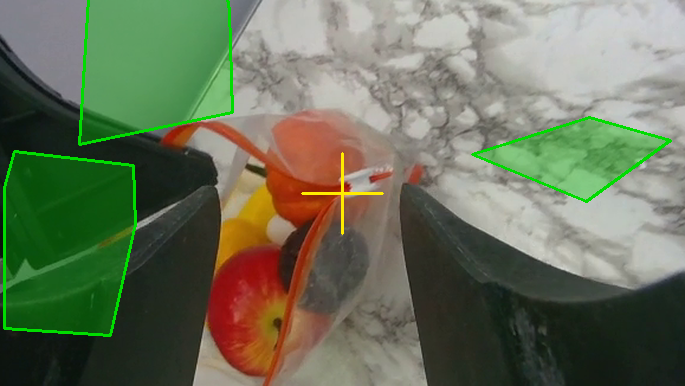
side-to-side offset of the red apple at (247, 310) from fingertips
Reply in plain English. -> Roughly 3.9 centimetres to the left for the red apple at (247, 310).
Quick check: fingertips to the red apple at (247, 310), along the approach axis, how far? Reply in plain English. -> Still 1.2 centimetres.
